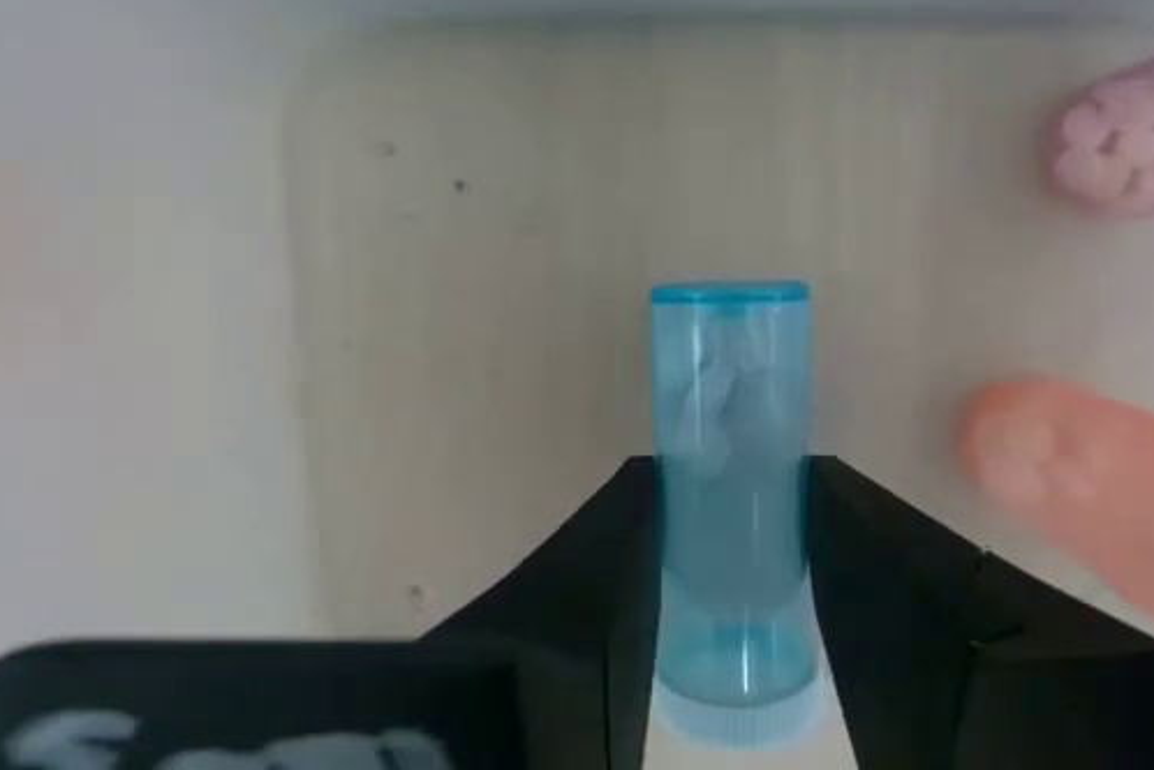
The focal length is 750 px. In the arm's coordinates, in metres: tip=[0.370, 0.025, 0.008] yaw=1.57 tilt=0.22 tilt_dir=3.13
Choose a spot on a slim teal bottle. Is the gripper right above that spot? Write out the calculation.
Slim teal bottle: at (736, 692)
Going straight down, the gripper lands at: (728, 483)
Offset right in the picture: about 0.000 m
Offset up in the picture: about -0.024 m
Picture right, in the arm's axes = (cos(yaw), sin(yaw)) = (cos(1.57), sin(1.57)) = (0.001, 1.000)
Picture up, in the arm's axes = (-sin(yaw), cos(yaw)) = (-1.000, 0.001)
Move = offset right * picture right + offset up * picture up = 0.000 * (0.001, 1.000) + (-0.024) * (-1.000, 0.001) = (0.024, 0.000) m
Target = tip + move = (0.370, 0.025) + (0.024, 0.000) = (0.394, 0.025) m
Distance to move = sqrt(0.024^2 + 0.000^2) = 0.024 m
Lined up (within 0.02 m)? 0.024 >= 0.02, so no
